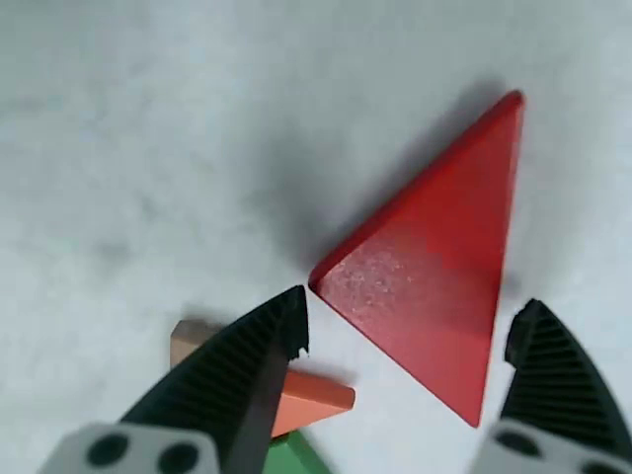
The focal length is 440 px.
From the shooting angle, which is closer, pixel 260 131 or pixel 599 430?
pixel 599 430

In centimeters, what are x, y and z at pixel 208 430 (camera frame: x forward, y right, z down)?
(8.1, -2.2, 3.5)

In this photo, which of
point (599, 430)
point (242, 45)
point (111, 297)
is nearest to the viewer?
point (599, 430)

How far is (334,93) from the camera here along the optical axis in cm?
10.6

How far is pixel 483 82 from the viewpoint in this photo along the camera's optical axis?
0.102 m

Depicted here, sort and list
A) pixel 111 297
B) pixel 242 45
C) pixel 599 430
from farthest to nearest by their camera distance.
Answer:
1. pixel 111 297
2. pixel 242 45
3. pixel 599 430

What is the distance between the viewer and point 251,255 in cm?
12.7

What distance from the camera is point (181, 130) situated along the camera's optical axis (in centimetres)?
11.4

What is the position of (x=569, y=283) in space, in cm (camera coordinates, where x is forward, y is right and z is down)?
(12.0, 6.5, 1.2)

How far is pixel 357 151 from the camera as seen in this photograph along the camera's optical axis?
0.365ft

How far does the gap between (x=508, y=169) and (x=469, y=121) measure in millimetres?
14

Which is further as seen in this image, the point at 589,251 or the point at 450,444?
the point at 450,444

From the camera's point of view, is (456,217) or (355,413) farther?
(355,413)

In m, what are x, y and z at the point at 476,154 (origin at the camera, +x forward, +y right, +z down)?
(0.101, 0.034, -0.019)

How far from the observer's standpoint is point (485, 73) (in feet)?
0.330

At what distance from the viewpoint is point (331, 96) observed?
106 millimetres

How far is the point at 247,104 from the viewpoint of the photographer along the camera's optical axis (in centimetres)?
11.0

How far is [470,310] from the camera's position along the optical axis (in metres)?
0.118

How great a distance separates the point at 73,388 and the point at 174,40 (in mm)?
126

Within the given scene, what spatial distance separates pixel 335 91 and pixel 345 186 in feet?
0.077

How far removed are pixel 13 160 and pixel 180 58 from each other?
5.9cm

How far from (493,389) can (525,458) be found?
2.83 inches
